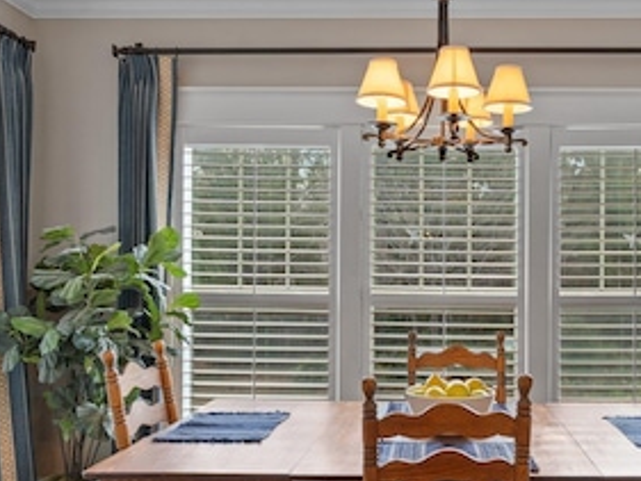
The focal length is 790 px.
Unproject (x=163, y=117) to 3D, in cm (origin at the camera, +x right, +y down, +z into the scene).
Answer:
(-78, -62, 427)

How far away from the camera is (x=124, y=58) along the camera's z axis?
4340 millimetres

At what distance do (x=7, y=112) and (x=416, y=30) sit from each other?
2.02m

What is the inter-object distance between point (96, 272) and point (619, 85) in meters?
2.75

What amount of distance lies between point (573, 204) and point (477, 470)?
2.42m

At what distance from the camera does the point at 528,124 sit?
13.2ft

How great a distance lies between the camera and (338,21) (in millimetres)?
4225

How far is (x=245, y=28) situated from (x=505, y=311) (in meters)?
2.01

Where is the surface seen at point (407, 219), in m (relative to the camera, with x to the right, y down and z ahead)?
(0.46, -0.11, 4.12)

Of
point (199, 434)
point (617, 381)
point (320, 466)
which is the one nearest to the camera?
point (320, 466)

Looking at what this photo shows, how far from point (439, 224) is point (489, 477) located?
233 centimetres

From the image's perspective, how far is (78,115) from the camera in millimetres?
4430

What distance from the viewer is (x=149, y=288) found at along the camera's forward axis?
4187mm

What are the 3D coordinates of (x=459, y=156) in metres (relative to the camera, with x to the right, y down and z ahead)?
(0.73, -0.43, 4.06)

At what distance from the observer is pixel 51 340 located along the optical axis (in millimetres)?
3655

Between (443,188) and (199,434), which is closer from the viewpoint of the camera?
(199,434)

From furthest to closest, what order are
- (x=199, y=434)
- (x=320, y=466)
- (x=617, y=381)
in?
(x=617, y=381), (x=199, y=434), (x=320, y=466)

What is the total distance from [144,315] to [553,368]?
2082 millimetres

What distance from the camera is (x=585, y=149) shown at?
3.97 metres

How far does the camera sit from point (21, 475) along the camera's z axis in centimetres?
401

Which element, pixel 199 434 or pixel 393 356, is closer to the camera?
pixel 199 434

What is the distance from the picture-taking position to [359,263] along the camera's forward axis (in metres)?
4.17
